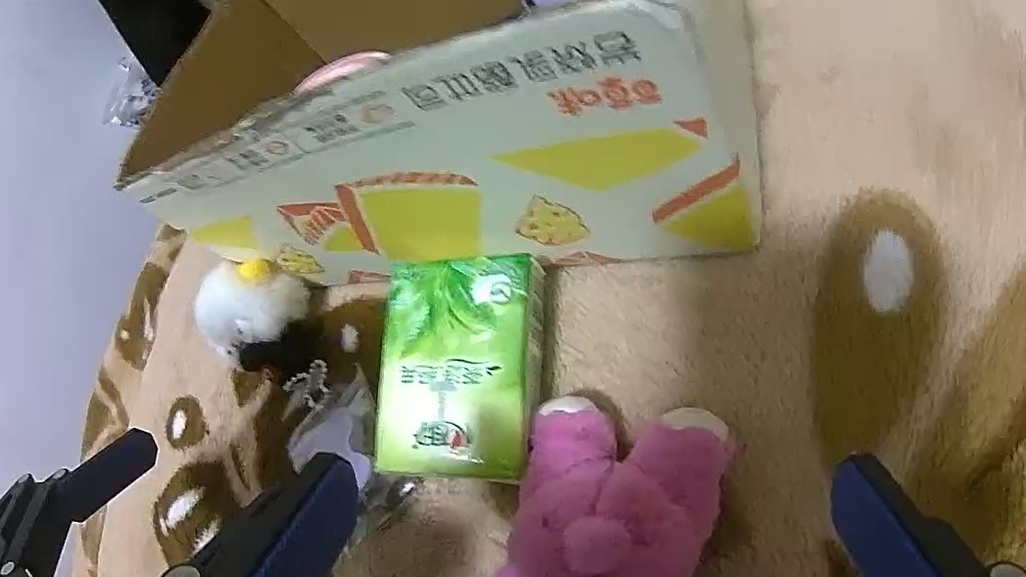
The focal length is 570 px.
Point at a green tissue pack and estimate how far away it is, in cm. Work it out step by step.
Position in the image: (460, 365)
Endpoints: (451, 476), (469, 258)
Size in pixels = √((469 − 451)² + (476 − 258)²) = 219 px
Real size ≈ 7.2 cm
Depth = focal length × real size ÷ size in pixels = 570 × 7.2 ÷ 219 = 18.7 cm
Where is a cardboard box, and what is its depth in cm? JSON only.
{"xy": [504, 144], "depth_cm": 14.3}
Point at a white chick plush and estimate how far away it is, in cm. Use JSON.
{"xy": [247, 305], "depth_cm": 21.5}
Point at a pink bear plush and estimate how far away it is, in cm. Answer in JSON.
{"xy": [606, 550], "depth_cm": 12.9}
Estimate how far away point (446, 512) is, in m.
0.193
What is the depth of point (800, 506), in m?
0.151
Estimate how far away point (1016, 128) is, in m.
0.162
